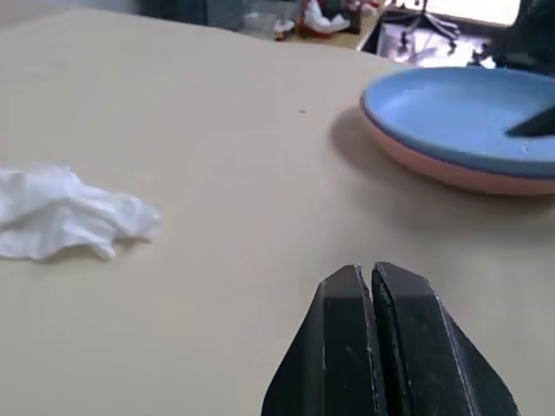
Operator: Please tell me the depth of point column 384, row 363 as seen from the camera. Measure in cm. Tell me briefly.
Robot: The depth of point column 384, row 363 is 6.7 cm.
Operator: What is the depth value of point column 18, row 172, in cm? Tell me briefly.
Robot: Point column 18, row 172 is at a depth of 29.0 cm.
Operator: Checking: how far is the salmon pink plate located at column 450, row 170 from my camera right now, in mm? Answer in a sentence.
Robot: Relative to the camera, the salmon pink plate located at column 450, row 170 sits at a depth of 319 mm.
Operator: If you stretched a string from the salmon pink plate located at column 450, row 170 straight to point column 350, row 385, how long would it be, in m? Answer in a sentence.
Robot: Going straight from the salmon pink plate located at column 450, row 170 to point column 350, row 385 covers 0.280 m.
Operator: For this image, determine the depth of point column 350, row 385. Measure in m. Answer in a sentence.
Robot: Point column 350, row 385 has a depth from the camera of 0.061 m.
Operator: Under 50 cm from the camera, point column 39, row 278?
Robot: Yes
